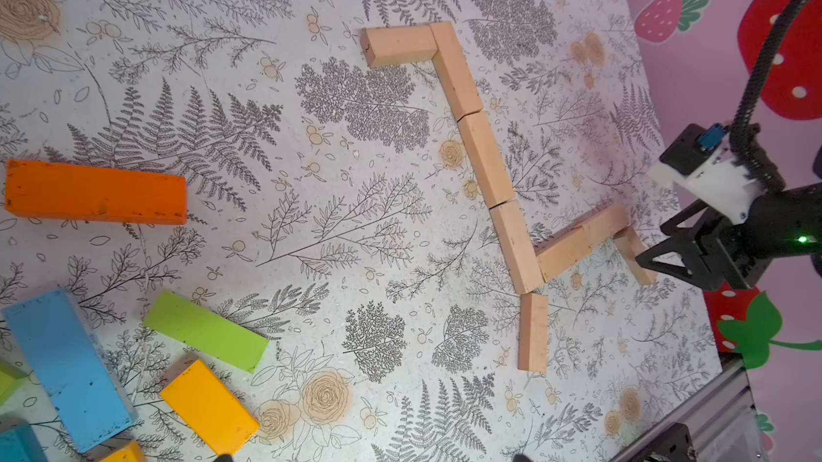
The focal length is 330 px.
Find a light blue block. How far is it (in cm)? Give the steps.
Location: (59, 346)
Opposite edges: (33, 298), (110, 436)
Span in pixels = √((110 - 33)² + (436 - 298)²) = 158 px
Real span ≈ 8.6 cm
Distance from the camera = focal length · real span / span in pixels = 330 · 8.6 / 158 = 18.0 cm
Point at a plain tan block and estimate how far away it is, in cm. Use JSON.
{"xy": [477, 133], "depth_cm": 33.1}
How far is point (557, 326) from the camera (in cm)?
36.3
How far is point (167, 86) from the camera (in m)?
0.235
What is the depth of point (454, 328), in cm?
31.0
